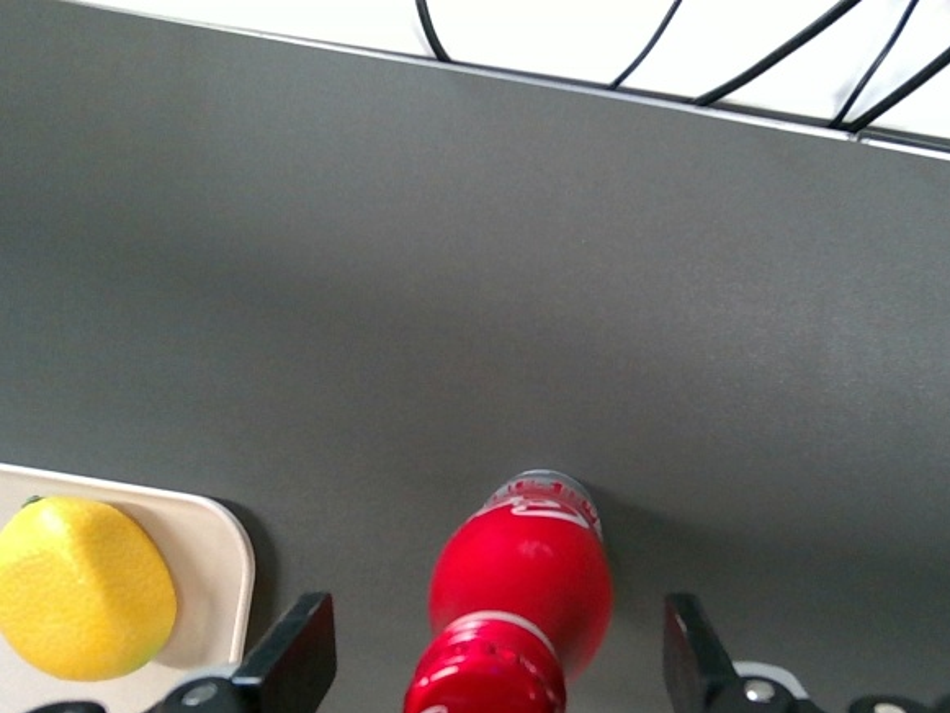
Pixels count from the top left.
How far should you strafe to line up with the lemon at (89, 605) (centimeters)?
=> My estimate is 16.6 centimeters to the left.
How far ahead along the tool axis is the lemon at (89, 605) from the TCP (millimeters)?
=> Around 88 millimeters to go.
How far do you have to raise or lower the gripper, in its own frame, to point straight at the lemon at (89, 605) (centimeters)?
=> Shift 4.3 centimeters down.
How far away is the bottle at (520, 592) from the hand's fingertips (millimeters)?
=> Approximately 13 millimeters.
